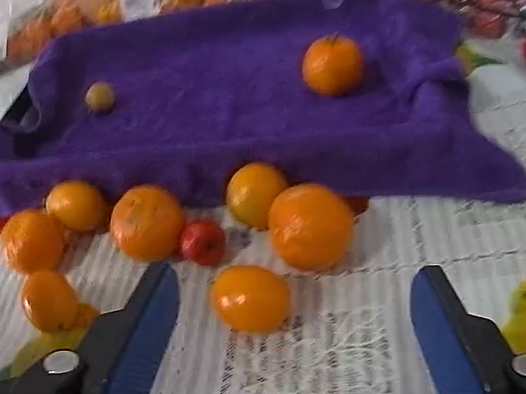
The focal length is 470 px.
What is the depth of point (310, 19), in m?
0.406
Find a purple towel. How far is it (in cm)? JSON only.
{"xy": [210, 91], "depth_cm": 36.1}
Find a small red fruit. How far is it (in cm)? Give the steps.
Position in the image: (202, 241)
Edges: (179, 242), (226, 242)
Apparent span = 226 - 179 = 47 px
Actual span ≈ 2.4 cm
Depth = focal length · actual span / apparent span = 470 · 2.4 / 47 = 24.0 cm
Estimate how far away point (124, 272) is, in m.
0.245
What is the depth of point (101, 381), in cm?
6.9
